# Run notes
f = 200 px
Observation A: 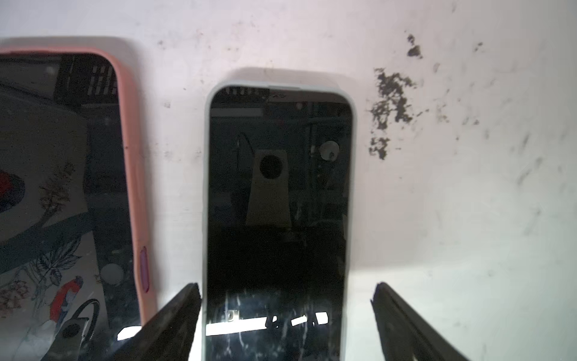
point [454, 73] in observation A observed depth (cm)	11.9
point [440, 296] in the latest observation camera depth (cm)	12.3
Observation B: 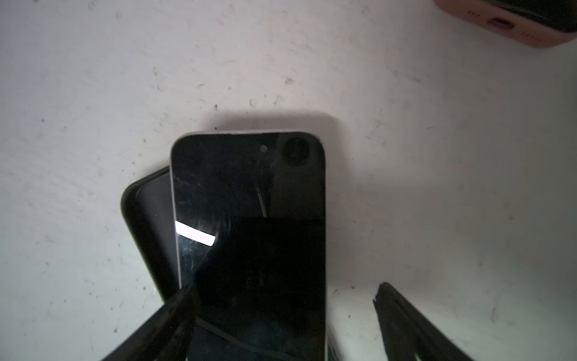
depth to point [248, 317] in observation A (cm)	10.4
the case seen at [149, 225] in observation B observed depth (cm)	11.0
